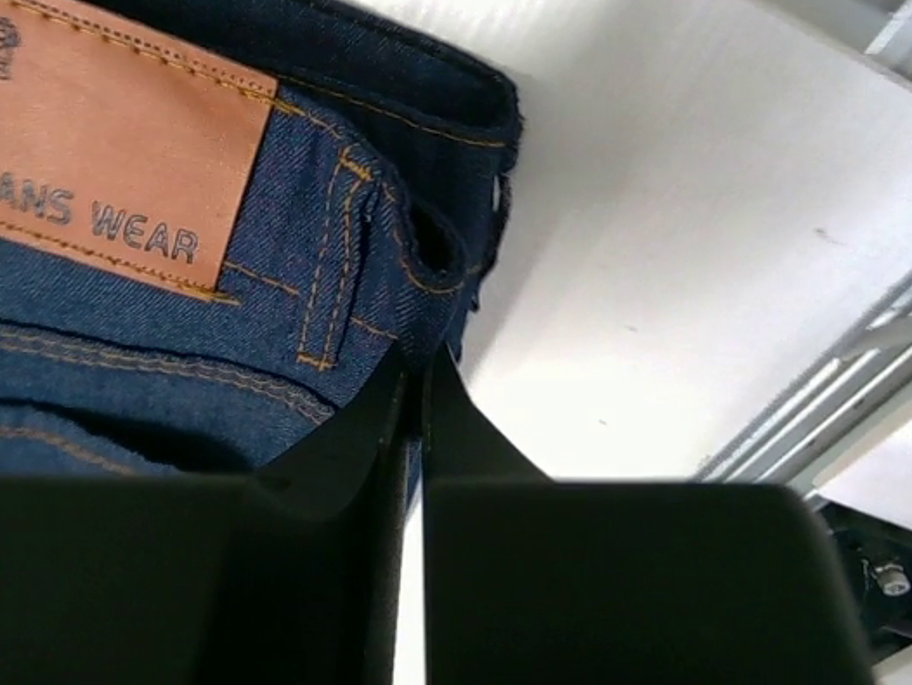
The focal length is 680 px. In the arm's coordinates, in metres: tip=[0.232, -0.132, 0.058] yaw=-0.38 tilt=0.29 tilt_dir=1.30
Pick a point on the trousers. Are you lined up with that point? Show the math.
Trousers: at (153, 293)
Where the gripper would land: (425, 316)
Gap right in the image ≈ -0.073 m
Gap up in the image ≈ -0.006 m (measured parallel to the ground, though from here the point appears above the landing spot)
Image right, in the arm's axes = (cos(yaw), sin(yaw)) = (cos(-0.38), sin(-0.38)) = (0.929, -0.371)
Image up, in the arm's axes = (-sin(yaw), cos(yaw)) = (0.371, 0.929)
Move = gap right * image right + gap up * image up = -0.073 * (0.929, -0.371) + (-0.006) * (0.371, 0.929) = (-0.070, 0.022) m
Target = tip + move = (0.232, -0.132) + (-0.070, 0.022) = (0.162, -0.110) m
Length of the move = sqrt((-0.070)^2 + 0.022^2) = 0.073 m
Lined up (within 0.02 m)? 0.073 >= 0.02, so no
